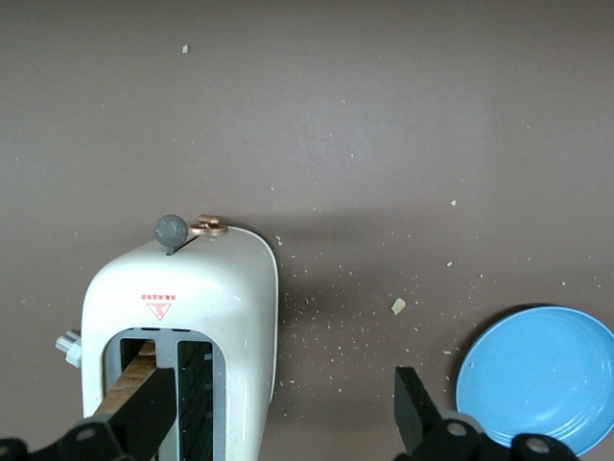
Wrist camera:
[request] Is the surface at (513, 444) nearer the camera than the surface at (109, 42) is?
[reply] Yes.
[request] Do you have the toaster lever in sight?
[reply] Yes.
